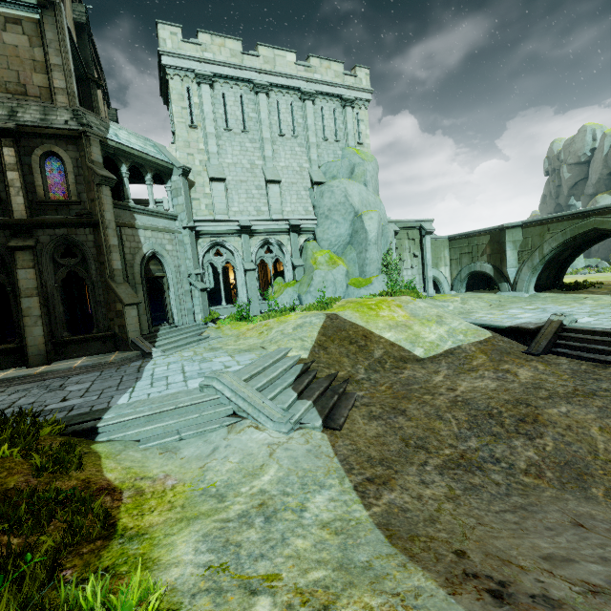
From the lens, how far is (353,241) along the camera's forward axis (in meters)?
19.9

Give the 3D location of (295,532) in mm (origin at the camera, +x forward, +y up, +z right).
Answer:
(3900, -2895, -128)

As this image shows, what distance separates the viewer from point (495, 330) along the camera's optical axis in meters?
12.6

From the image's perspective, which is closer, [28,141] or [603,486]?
[603,486]

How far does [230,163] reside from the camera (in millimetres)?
18453

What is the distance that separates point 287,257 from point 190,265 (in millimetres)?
6153

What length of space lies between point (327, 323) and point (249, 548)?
1042 centimetres

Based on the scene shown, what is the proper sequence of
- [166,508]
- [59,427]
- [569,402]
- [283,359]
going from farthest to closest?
[283,359] > [569,402] > [59,427] > [166,508]

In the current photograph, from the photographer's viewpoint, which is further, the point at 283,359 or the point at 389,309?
the point at 389,309

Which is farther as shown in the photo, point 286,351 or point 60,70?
point 60,70

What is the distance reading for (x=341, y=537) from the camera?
3.77m

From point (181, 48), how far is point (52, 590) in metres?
22.6

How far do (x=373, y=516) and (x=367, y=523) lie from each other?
23cm

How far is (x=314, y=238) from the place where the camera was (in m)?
20.8

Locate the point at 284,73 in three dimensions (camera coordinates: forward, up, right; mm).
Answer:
(19359, 14671, -1301)

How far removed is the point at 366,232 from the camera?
62.4ft

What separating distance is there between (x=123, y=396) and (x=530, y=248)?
2376cm

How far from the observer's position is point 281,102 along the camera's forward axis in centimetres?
1970

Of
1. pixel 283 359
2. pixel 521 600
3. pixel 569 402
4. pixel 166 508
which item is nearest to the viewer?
pixel 521 600

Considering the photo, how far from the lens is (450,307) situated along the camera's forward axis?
17.3 meters

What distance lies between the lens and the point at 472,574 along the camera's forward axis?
3111 mm

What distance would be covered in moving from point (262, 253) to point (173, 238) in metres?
5.36

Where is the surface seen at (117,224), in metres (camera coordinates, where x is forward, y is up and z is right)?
(13.38, 3.53, -8.22)
